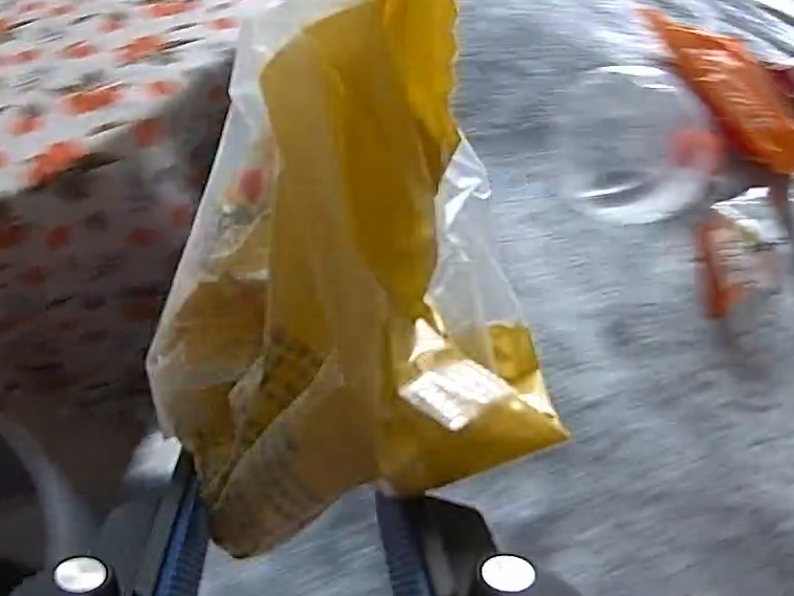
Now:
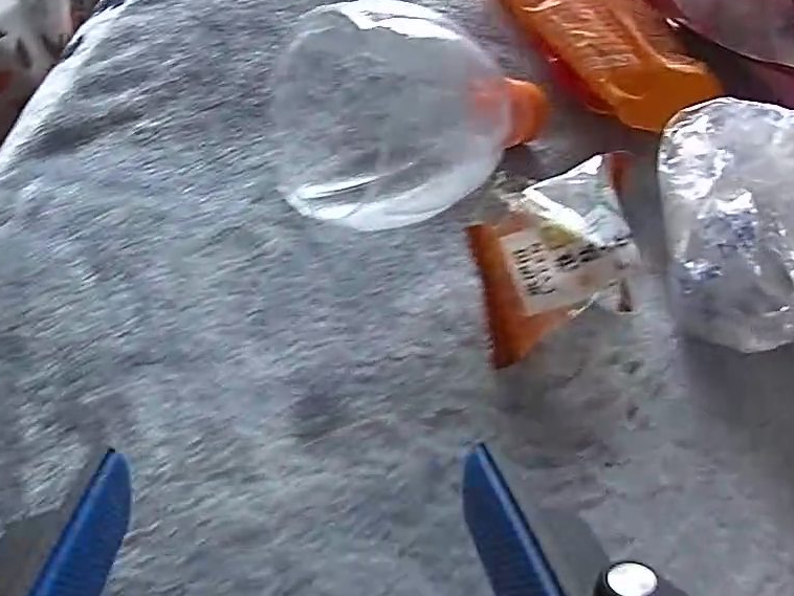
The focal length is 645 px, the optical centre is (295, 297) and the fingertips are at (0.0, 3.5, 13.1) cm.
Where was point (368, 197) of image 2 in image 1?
[617, 201]
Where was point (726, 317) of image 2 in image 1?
out of view
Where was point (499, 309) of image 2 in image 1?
[714, 279]
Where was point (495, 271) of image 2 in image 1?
[710, 254]
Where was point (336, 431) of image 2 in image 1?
[629, 345]
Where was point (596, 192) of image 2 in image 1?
[765, 209]
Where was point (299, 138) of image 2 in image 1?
[564, 157]
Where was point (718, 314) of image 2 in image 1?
out of view
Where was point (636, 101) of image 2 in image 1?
[777, 152]
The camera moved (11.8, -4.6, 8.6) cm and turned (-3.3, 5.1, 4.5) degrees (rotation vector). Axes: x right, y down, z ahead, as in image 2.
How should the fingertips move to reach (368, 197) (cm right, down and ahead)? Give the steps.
In image 1: (617, 201)
Lens distortion: too large to triangulate
Depth: about 25.7 cm
Right of the camera = (x - centre x) * depth / focal length = (368 - 295) * 25.7 / 645 = 2.9 cm
Down from the camera = (y - centre y) * depth / focal length = (197 - 297) * 25.7 / 645 = -4.0 cm
From the fingertips = (right, down, depth) - fingertips = (2.9, -4.0, 25.7) - (0.0, 3.5, 13.1) = (2.9, -7.5, 12.6) cm
Between the fingers? no
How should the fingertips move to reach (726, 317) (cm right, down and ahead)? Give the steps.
In image 1: out of view, so can't triangulate
Depth: about 22.3 cm
Right of the camera: about 17.8 cm
Down from the camera: about 0.9 cm
From the fingertips = (right, down, depth) - fingertips = (17.8, 0.9, 22.3) - (0.0, 3.5, 13.1) = (17.8, -2.6, 9.2) cm
Between the fingers? no
